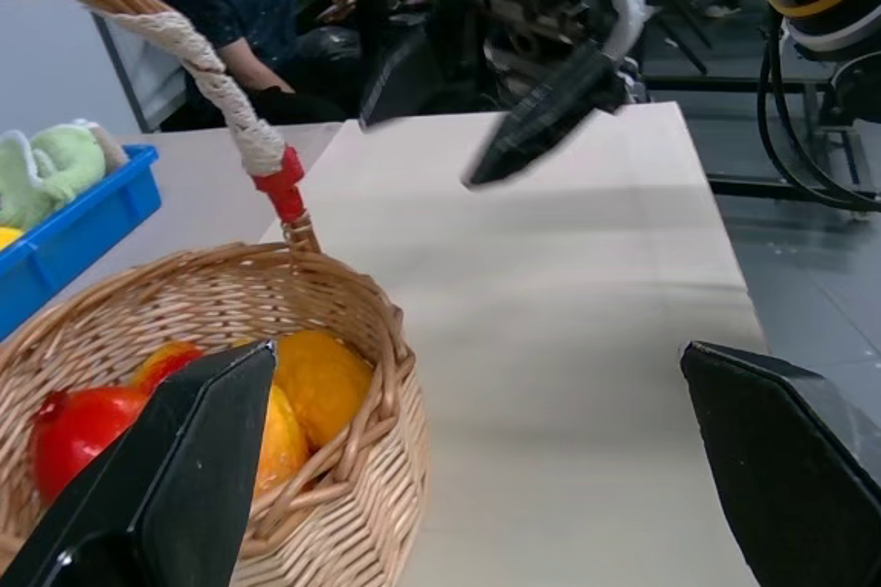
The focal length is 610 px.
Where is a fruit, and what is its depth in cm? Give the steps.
Pixel: (324, 376)
Endpoints: (289, 399), (362, 361)
Span in the image = √((362 − 289)² + (399 − 361)²) = 82 px
Actual span ≈ 4.0 cm
Depth = focal length × actual span ÷ span in the image = 610 × 4.0 ÷ 82 = 29.8 cm
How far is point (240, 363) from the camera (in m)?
0.087
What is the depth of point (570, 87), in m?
0.219
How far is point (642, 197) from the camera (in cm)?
50.9
